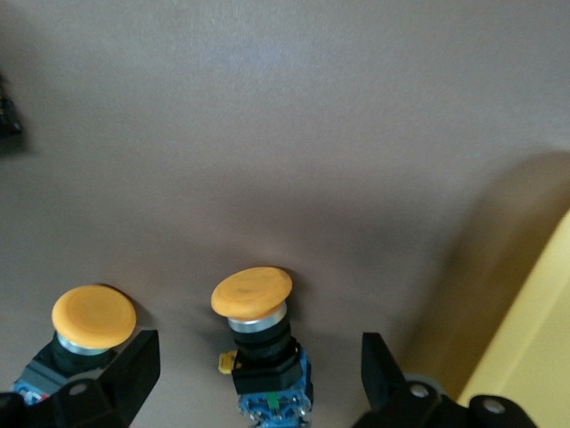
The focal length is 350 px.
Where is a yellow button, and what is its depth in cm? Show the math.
Position in the image: (92, 316)
Opposite edges: (93, 285), (93, 348)
Apparent span = 348 − 285 = 63 px
True span ≈ 3.2 cm
Depth = focal length × true span ÷ apparent span = 350 × 3.2 ÷ 63 = 17.8 cm
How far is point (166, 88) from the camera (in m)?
0.162
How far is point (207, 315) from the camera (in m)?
0.191
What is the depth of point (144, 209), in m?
0.178
